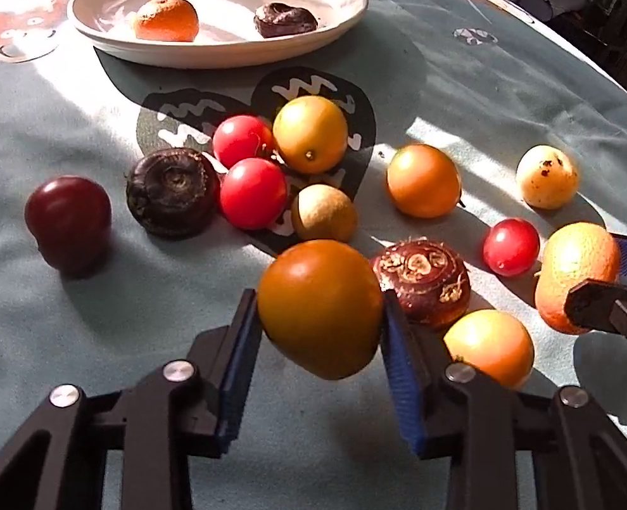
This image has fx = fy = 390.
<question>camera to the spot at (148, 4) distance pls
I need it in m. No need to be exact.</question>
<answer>Roughly 0.20 m.</answer>
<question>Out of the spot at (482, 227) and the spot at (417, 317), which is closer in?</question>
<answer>The spot at (417, 317).</answer>
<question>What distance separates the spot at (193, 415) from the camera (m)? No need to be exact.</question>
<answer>Roughly 0.07 m.</answer>
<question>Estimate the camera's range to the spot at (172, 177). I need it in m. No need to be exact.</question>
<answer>Roughly 0.16 m.</answer>
